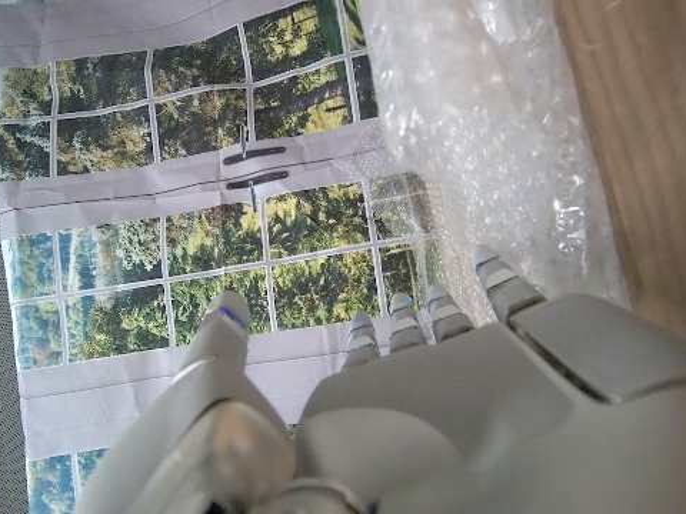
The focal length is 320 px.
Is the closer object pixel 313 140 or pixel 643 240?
pixel 643 240

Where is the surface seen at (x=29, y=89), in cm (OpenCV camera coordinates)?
(-63.2, -31.0, 64.9)

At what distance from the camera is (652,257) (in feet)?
0.38

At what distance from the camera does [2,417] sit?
1.09 m

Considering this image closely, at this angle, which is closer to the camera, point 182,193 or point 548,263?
point 548,263

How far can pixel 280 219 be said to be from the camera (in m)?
0.59

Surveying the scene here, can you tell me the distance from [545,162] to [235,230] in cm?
54.4

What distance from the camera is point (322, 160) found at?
1.934ft

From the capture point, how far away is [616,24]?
112 millimetres

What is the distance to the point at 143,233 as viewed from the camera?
0.61m

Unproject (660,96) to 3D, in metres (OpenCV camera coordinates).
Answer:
(0.100, -0.046, 0.101)

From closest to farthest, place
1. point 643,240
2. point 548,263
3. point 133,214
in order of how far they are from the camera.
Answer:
point 643,240 < point 548,263 < point 133,214

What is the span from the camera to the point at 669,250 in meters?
0.11

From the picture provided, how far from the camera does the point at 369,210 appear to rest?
56.8 centimetres

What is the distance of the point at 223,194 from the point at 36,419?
0.50m

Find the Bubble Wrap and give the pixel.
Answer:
(493, 130)

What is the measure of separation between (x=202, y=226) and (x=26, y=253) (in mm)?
327

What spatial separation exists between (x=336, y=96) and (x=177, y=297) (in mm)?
456
